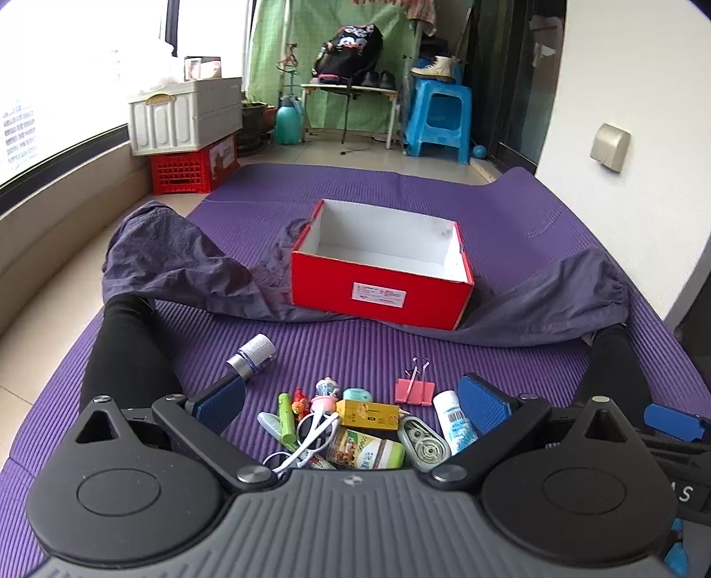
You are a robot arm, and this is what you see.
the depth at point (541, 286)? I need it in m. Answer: Its depth is about 0.568 m.
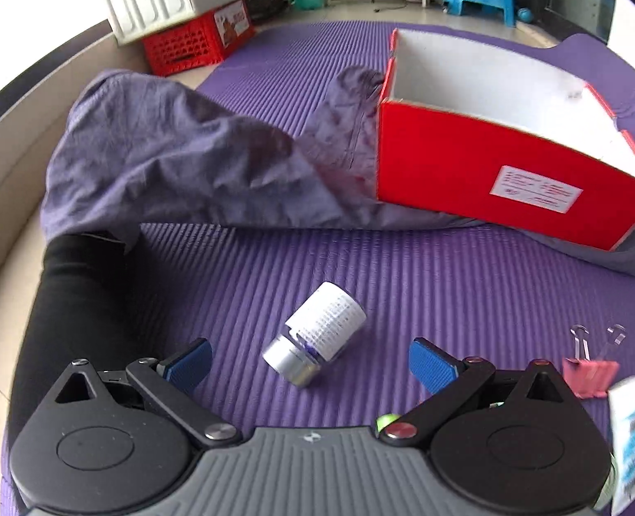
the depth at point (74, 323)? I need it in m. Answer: Its depth is about 0.158 m.
